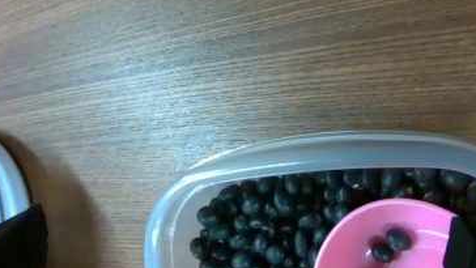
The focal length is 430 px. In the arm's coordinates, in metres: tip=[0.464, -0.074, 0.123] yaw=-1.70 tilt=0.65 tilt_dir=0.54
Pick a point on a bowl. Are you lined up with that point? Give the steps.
Bowl: at (338, 150)
Spot straight below the gripper: (355, 170)
Error right in the picture ≈ 0.003 m
Error up in the picture ≈ 0.014 m
Picture right, in the arm's axes = (cos(yaw), sin(yaw)) = (cos(-1.70), sin(-1.70)) = (-0.129, -0.992)
Picture up, in the arm's axes = (-sin(yaw), cos(yaw)) = (0.992, -0.129)
Move = error right · picture right + error up · picture up = 0.003 · (-0.129, -0.992) + 0.014 · (0.992, -0.129) = (0.014, -0.005) m
New position = tip + move = (0.464, -0.074) + (0.014, -0.005) = (0.478, -0.079) m
Length of the move = √(0.014² + (-0.005)²) = 0.015 m
Lined up (within 0.02 m)? 0.015 < 0.02, so yes
